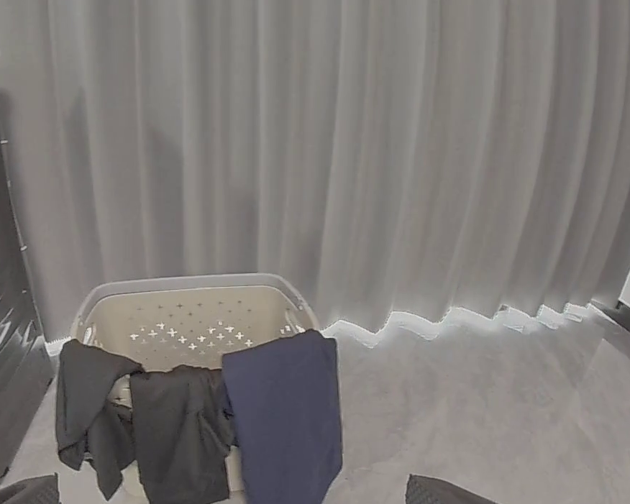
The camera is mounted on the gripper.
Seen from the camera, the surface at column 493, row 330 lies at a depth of 134cm.
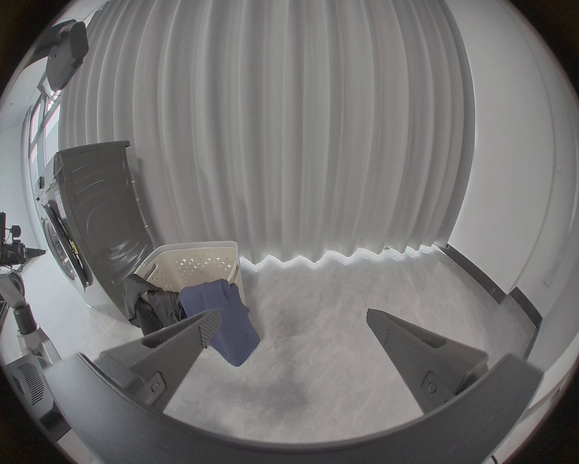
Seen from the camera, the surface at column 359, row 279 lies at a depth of 88cm.
